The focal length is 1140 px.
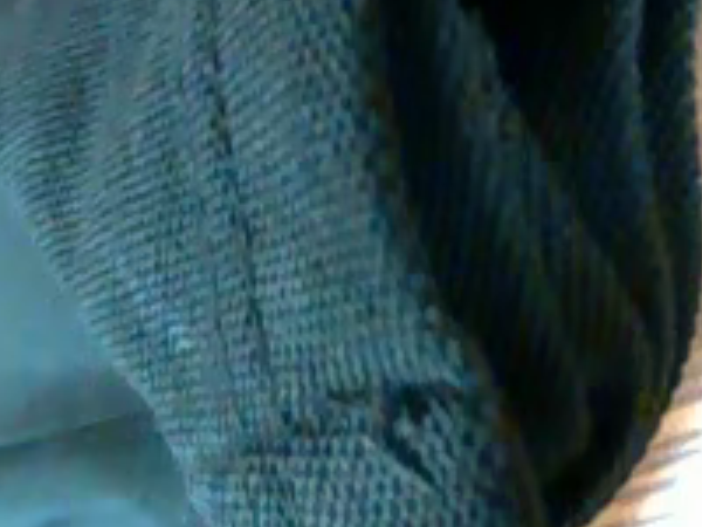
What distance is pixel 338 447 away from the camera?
0.251 feet

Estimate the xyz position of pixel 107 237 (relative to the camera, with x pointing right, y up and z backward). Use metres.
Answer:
(-0.020, 0.002, -0.097)

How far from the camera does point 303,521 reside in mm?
76

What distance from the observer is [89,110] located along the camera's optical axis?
104 mm

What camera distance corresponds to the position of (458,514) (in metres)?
0.07

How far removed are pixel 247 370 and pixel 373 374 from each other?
0.034 ft

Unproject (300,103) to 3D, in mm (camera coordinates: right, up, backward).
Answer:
(-4, 12, -81)

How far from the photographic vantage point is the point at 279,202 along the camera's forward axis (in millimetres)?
82

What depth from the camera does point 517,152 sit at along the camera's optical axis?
0.09 meters

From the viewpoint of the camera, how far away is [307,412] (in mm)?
78

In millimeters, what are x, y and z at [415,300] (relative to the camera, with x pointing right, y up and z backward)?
(4, -2, -76)

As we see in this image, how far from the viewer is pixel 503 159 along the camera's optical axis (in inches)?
3.46

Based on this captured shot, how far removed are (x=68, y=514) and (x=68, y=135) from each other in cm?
11.5

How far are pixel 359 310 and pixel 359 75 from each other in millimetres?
16

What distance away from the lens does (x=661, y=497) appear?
178mm
